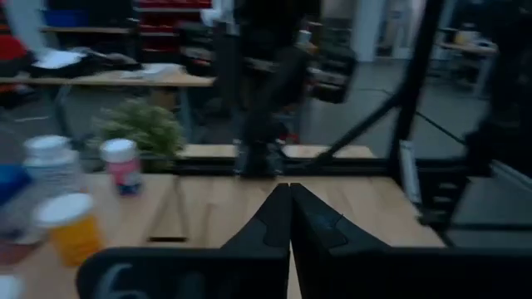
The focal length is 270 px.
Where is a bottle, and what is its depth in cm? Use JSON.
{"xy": [117, 149], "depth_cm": 35.4}
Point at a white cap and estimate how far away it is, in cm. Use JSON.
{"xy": [63, 208], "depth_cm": 26.3}
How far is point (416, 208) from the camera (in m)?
0.61
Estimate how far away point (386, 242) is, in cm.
51.8
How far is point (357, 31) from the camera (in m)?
4.89
